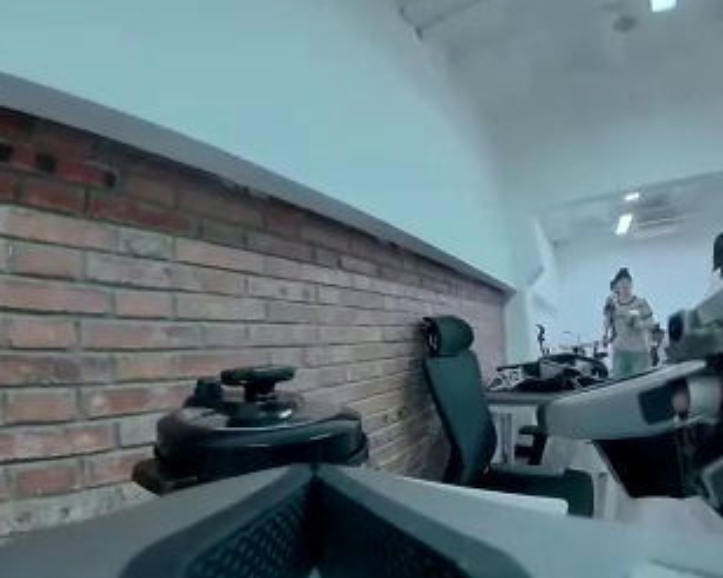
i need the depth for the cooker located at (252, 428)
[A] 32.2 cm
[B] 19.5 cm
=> [A]
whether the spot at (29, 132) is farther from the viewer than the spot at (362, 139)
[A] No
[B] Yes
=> [A]
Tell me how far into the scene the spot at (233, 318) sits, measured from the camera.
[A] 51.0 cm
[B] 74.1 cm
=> [B]
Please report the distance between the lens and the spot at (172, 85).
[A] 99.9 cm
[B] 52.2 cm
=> [B]
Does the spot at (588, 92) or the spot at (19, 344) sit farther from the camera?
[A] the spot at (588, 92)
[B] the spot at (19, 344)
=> [A]
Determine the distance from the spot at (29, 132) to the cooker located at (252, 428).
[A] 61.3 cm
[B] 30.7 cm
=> [A]
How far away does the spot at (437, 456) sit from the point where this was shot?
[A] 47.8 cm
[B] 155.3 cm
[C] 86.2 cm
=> [B]
